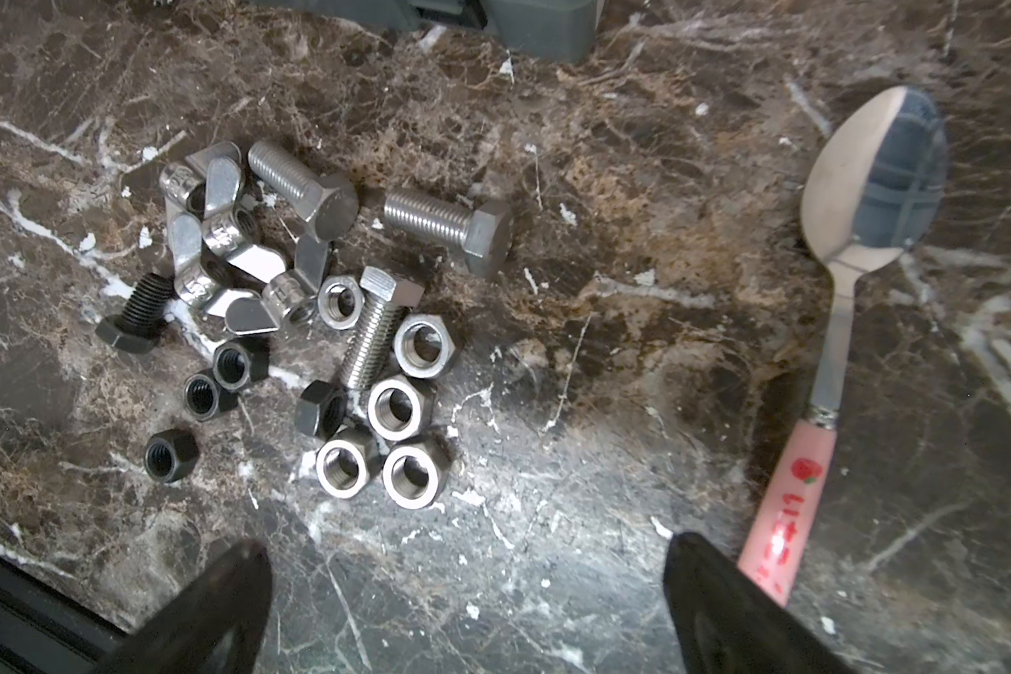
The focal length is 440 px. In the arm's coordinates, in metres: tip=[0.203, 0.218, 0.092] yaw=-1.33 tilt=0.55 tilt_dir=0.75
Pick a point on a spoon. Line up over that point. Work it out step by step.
Spoon: at (879, 173)
Where the gripper would land: (527, 444)
Offset right in the image ≈ 0.105 m
Offset up in the image ≈ 0.087 m
Image right, in the arm's axes = (cos(yaw), sin(yaw)) = (cos(-1.33), sin(-1.33)) = (0.238, -0.971)
Image up, in the arm's axes = (-sin(yaw), cos(yaw)) = (0.971, 0.238)
Move = offset right × image right + offset up × image up = 0.105 × (0.238, -0.971) + 0.087 × (0.971, 0.238) = (0.109, -0.081) m
Goal = tip + move = (0.203, 0.218) + (0.109, -0.081) = (0.312, 0.137) m
Length of the move = √(0.109² + (-0.081)²) = 0.136 m
Lined up to begin with (within 0.02 m)? 0.136 ≥ 0.02, so no
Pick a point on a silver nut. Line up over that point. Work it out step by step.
Silver nut: at (420, 329)
Where the gripper would land: (527, 444)
Offset right in the image ≈ -0.044 m
Offset up in the image ≈ 0.042 m
Image right, in the arm's axes = (cos(yaw), sin(yaw)) = (cos(-1.33), sin(-1.33)) = (0.238, -0.971)
Image up, in the arm's axes = (-sin(yaw), cos(yaw)) = (0.971, 0.238)
Move = offset right × image right + offset up × image up = -0.044 × (0.238, -0.971) + 0.042 × (0.971, 0.238) = (0.030, 0.053) m
Goal = tip + move = (0.203, 0.218) + (0.030, 0.053) = (0.233, 0.271) m
Length of the move = √(0.030² + 0.053²) = 0.061 m
Lined up to begin with (within 0.02 m)? 0.061 ≥ 0.02, so no
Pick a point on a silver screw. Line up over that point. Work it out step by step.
Silver screw: at (324, 198)
Where the gripper would land: (527, 444)
Offset right in the image ≈ -0.075 m
Offset up in the image ≈ 0.089 m
Image right, in the arm's axes = (cos(yaw), sin(yaw)) = (cos(-1.33), sin(-1.33)) = (0.238, -0.971)
Image up, in the arm's axes = (-sin(yaw), cos(yaw)) = (0.971, 0.238)
Move = offset right × image right + offset up × image up = -0.075 × (0.238, -0.971) + 0.089 × (0.971, 0.238) = (0.069, 0.094) m
Goal = tip + move = (0.203, 0.218) + (0.069, 0.094) = (0.272, 0.312) m
Length of the move = √(0.069² + 0.094²) = 0.117 m
Lined up to begin with (within 0.02 m)? 0.117 ≥ 0.02, so no
